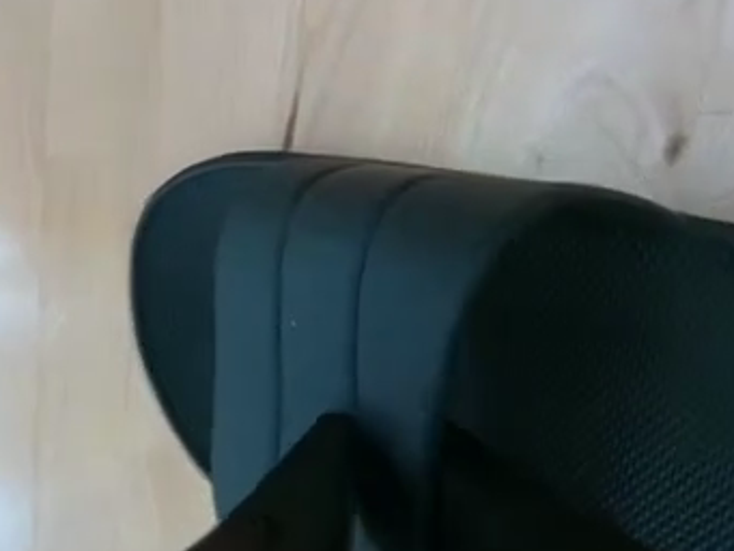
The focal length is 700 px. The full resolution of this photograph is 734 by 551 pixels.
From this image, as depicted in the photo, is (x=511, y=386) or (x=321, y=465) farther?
(x=511, y=386)

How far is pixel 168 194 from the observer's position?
0.515 ft

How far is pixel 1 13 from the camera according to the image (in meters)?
0.213

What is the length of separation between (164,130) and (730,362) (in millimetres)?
141

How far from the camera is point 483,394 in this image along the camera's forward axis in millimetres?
130

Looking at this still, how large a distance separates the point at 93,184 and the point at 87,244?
0.018 metres

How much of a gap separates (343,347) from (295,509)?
0.030 m

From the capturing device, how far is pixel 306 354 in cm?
10.1

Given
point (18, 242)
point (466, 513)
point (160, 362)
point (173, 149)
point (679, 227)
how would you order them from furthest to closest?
point (18, 242), point (173, 149), point (160, 362), point (679, 227), point (466, 513)

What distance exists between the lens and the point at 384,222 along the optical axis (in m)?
0.094

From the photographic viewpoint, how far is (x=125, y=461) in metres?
0.200

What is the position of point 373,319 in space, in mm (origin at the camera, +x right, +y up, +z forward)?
(1, -6, 92)

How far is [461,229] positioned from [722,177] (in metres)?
0.063

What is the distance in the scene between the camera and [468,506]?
0.246 ft

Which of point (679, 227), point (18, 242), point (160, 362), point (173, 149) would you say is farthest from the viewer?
point (18, 242)

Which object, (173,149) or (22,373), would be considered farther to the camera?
(22,373)

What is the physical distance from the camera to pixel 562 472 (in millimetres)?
127

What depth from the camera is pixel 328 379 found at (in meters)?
0.098

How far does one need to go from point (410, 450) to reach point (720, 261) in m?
0.063

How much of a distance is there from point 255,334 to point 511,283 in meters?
0.047

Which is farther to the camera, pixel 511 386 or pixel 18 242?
pixel 18 242

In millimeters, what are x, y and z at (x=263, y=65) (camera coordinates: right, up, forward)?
(-25, 50, 168)

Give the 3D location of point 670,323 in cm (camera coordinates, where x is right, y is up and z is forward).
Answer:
(5.0, -0.8, 12.0)
